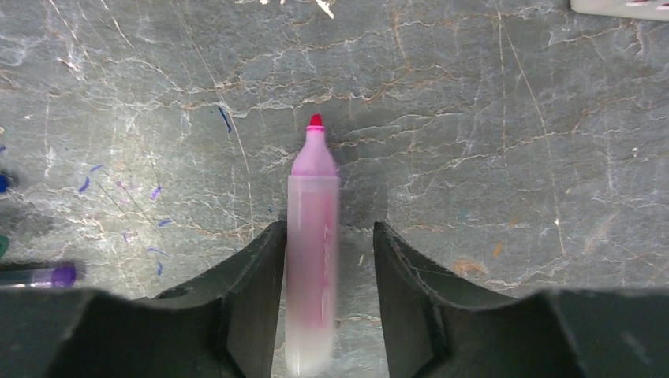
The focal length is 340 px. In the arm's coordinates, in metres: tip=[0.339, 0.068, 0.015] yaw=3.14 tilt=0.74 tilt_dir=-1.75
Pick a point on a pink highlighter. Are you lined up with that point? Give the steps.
Pink highlighter: at (312, 250)
Where the gripper would land, going straight down: (329, 228)
Gap right in the image ~ -0.008 m
Gap up in the image ~ -0.007 m
Image right, in the arm's axes = (cos(yaw), sin(yaw)) = (cos(3.14), sin(3.14)) = (-1.000, 0.002)
Image up, in the arm's axes = (-sin(yaw), cos(yaw)) = (-0.002, -1.000)
Move = gap right * image right + gap up * image up = -0.008 * (-1.000, 0.002) + (-0.007) * (-0.002, -1.000) = (0.008, 0.007) m
New position = tip + move = (0.339, 0.068) + (0.008, 0.007) = (0.347, 0.075) m
Distance to move = sqrt(0.008**2 + 0.007**2) = 0.011 m
Lined up (within 0.02 m)? 0.011 < 0.02, so yes
